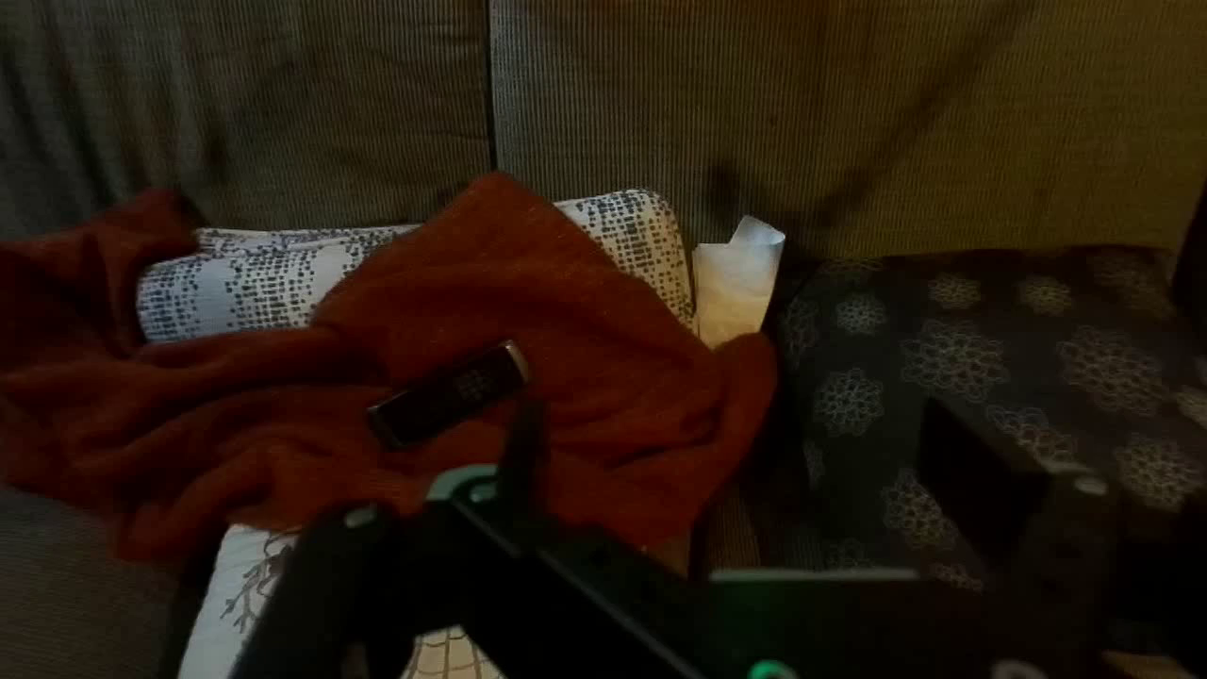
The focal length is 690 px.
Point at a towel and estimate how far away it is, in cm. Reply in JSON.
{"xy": [194, 435], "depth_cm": 64.6}
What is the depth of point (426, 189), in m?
0.809
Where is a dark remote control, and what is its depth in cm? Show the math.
Pixel: (425, 408)
Edges: (376, 434), (522, 357)
Span in the image = √((522 - 376)² + (434 - 357)²) = 165 px
Physical span ≈ 15.6 cm
Distance from the camera = focal length × physical span / span in the image = 690 × 15.6 / 165 = 65.2 cm
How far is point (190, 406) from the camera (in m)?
0.655
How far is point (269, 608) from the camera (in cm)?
8.9
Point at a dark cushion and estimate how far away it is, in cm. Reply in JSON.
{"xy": [1041, 338], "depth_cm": 69.9}
